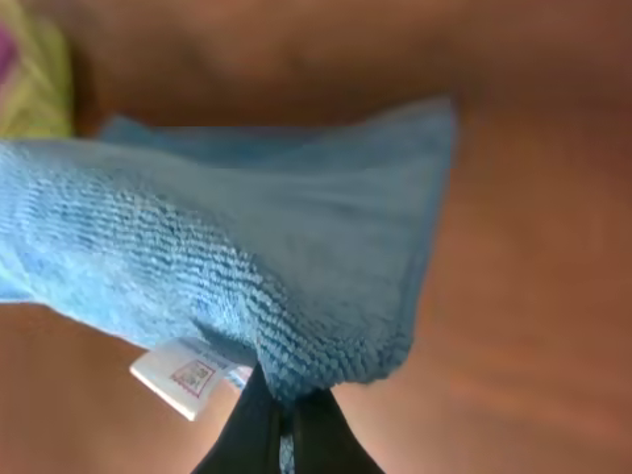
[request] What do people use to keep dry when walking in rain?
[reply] An umbrella or raincoat
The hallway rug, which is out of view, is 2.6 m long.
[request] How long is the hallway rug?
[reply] 2.6 m
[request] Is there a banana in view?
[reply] No, there is no banana in view.
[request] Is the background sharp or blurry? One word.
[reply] Blurry
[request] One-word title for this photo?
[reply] Grasp
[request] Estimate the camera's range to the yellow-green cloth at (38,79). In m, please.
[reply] About 0.358m
